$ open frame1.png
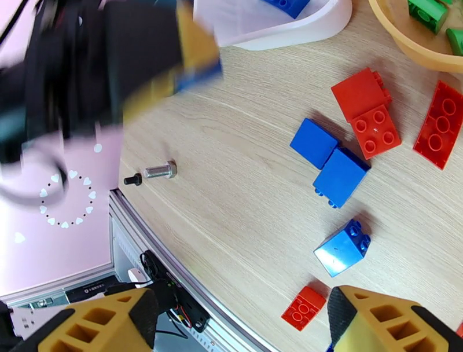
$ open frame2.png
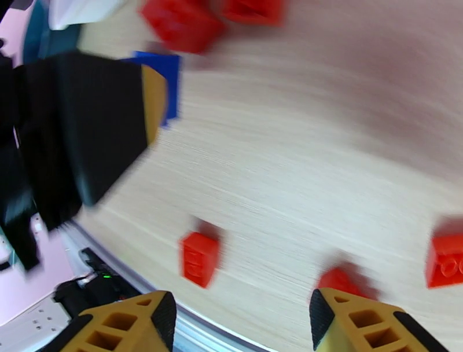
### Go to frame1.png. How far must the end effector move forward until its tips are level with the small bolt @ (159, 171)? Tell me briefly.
26.1 centimetres in the pointing direction.

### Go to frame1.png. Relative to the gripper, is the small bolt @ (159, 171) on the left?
yes

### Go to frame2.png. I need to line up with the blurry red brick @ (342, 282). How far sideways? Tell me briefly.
Maybe 7.3 centimetres right.

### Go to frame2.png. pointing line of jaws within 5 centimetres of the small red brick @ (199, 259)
no

